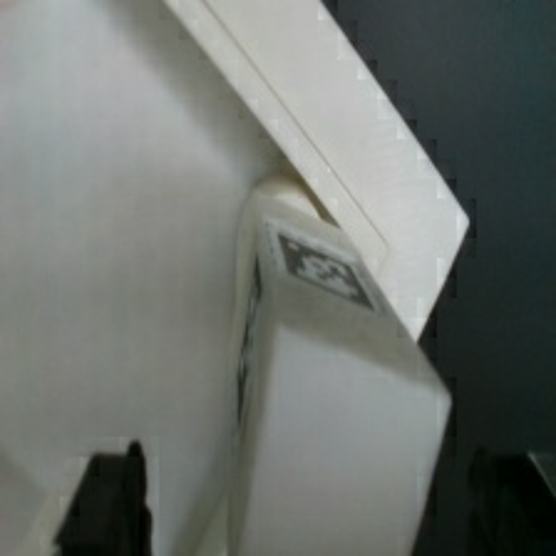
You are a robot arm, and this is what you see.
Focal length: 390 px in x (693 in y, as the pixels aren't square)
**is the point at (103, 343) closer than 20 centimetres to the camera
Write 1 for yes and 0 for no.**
1

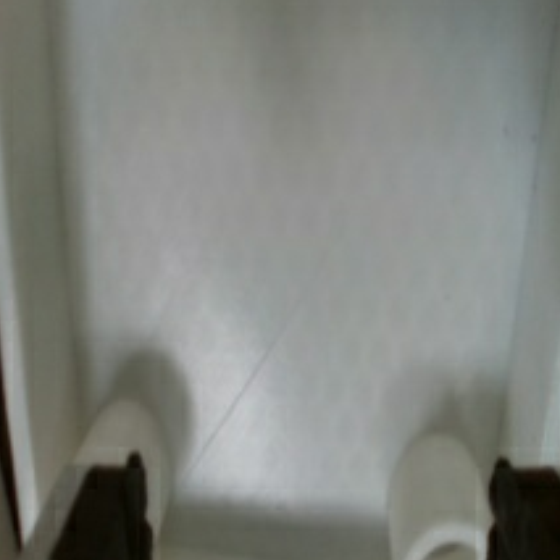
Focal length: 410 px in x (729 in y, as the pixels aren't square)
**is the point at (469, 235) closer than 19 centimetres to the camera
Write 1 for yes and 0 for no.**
1

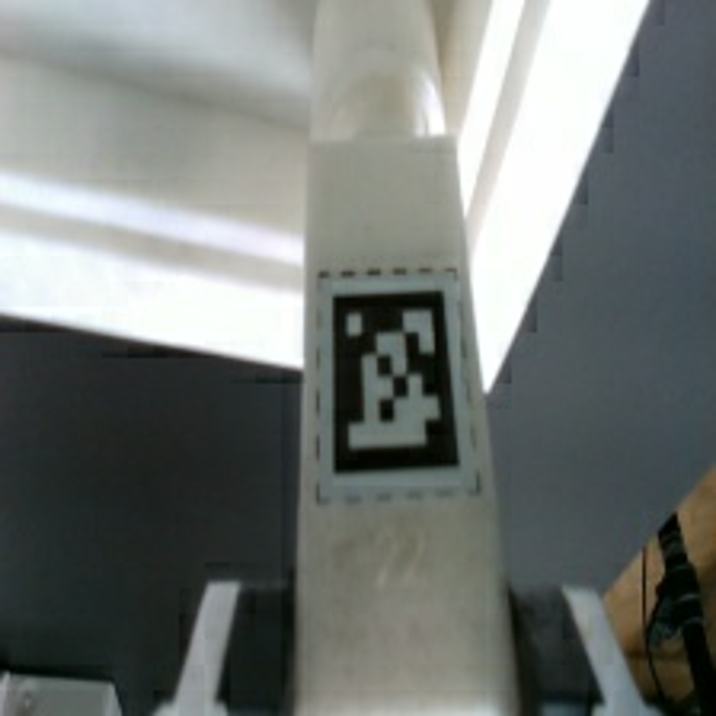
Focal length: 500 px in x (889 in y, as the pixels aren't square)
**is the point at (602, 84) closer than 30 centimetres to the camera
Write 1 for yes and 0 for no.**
1

